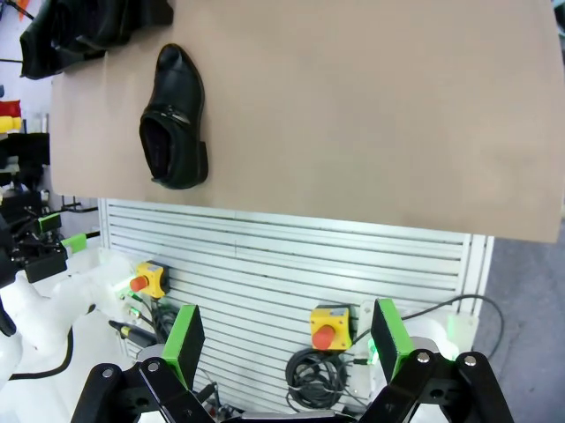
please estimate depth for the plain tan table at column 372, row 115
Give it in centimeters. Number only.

41.8

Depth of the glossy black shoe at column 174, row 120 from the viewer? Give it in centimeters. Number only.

46.6

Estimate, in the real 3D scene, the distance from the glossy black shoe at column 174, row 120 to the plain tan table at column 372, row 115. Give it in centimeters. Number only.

29.8

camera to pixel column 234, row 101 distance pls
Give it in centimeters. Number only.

50.0

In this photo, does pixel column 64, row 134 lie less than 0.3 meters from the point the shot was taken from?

no

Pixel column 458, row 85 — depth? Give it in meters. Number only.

0.361

